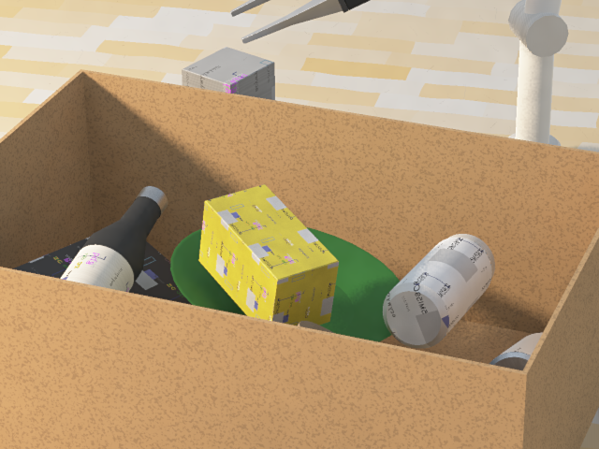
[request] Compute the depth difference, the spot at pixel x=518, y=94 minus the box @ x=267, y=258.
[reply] 1.8 ft.
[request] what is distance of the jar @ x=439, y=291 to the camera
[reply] 5.9 ft.
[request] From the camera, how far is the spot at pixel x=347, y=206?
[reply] 6.7 ft.
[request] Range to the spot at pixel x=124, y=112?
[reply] 6.9 ft.
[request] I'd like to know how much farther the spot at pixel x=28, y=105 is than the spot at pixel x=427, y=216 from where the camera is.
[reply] 1.7 ft.
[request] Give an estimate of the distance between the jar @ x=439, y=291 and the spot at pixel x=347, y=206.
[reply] 0.9 ft.
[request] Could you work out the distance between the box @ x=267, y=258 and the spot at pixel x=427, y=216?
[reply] 1.0 ft.
